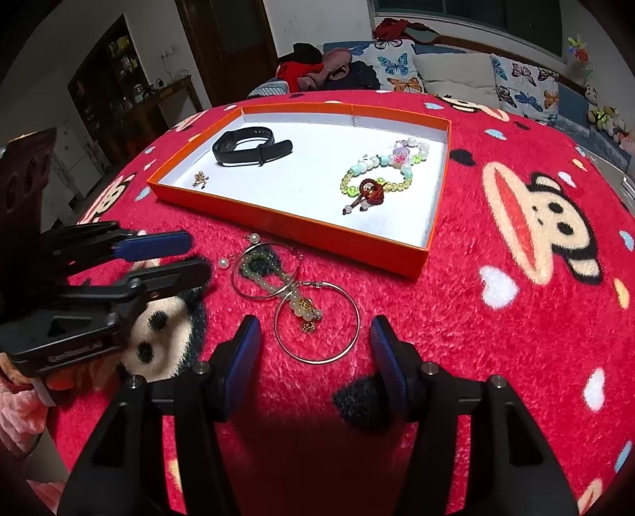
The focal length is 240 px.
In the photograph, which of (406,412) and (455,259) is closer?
(406,412)

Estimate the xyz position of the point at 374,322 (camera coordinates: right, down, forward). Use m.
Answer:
(0.027, 0.032, 0.115)

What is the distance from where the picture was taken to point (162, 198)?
0.243 meters

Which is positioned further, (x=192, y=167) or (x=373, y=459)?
(x=192, y=167)

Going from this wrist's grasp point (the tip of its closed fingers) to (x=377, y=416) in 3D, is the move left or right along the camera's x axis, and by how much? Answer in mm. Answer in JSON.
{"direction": "right", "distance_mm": 28}

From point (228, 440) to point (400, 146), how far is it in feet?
0.917

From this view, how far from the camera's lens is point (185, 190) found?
0.189 m

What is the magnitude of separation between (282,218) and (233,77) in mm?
2564

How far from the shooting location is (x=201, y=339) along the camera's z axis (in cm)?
13.6

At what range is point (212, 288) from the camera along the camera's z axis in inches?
6.26

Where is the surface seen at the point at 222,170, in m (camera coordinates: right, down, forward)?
(-0.111, -0.101, 0.253)

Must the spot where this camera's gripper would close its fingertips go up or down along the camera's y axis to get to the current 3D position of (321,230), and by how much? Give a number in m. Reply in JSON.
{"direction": "up", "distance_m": 0.053}

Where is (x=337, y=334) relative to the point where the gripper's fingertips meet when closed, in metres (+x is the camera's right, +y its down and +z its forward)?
(0.010, 0.006, 0.002)

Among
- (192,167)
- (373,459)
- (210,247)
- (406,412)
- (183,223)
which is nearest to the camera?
(406,412)

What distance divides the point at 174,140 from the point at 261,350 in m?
0.486

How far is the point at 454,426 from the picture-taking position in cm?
4.7

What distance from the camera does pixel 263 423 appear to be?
0.337 feet

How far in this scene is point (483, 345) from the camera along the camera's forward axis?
0.356ft

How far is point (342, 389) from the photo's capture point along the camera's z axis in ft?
0.362

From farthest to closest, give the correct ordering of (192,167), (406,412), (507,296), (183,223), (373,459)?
(192,167)
(183,223)
(507,296)
(373,459)
(406,412)

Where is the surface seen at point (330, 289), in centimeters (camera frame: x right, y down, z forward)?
(0.7, 1.9, 14.9)

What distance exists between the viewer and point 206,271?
0.143 m

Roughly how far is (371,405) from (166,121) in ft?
11.079

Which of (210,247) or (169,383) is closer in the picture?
(169,383)

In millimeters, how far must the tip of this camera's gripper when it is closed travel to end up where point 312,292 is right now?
26

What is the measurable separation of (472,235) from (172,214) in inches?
11.09

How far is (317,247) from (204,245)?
96 mm
